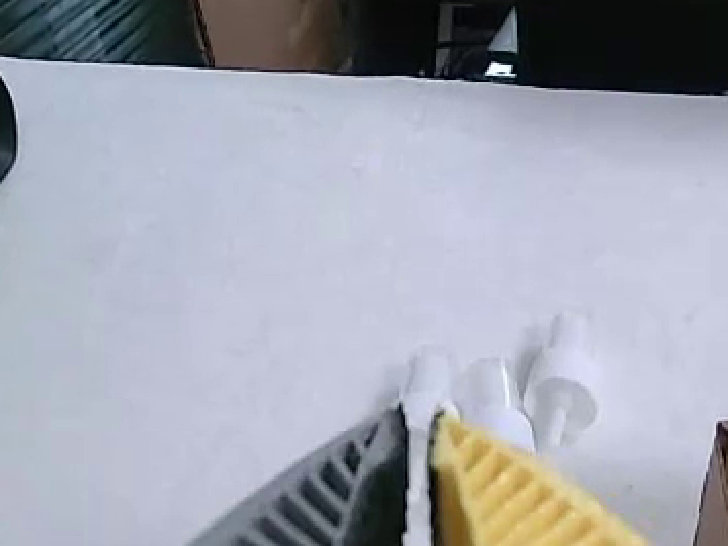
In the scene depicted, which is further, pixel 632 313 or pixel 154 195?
pixel 154 195

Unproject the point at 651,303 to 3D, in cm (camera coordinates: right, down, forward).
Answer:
(11.2, 1.2, 34.9)

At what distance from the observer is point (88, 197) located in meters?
0.452

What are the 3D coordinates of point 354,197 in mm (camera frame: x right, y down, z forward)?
(-4, -35, 427)

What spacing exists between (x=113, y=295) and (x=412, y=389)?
0.465 feet

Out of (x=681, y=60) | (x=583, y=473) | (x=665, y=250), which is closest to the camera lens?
(x=583, y=473)

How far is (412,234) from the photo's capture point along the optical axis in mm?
399

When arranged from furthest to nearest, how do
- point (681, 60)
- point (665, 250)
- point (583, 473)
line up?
point (681, 60)
point (665, 250)
point (583, 473)

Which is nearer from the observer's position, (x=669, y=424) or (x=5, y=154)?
(x=669, y=424)

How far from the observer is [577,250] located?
0.381 meters

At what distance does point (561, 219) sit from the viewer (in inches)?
15.72

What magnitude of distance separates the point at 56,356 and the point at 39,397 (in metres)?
0.021

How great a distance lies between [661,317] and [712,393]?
0.141ft

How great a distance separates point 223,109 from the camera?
508 mm

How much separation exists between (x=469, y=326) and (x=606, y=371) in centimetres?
5.4

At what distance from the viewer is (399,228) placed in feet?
1.326

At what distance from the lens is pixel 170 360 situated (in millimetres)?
352

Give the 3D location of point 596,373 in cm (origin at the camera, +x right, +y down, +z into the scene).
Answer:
(8.1, 3.5, 31.7)

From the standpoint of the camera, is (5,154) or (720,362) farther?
(5,154)

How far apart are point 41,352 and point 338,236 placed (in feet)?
0.406

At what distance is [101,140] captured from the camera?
19.52 inches

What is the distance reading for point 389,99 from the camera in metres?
0.497

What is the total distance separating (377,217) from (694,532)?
7.86 inches
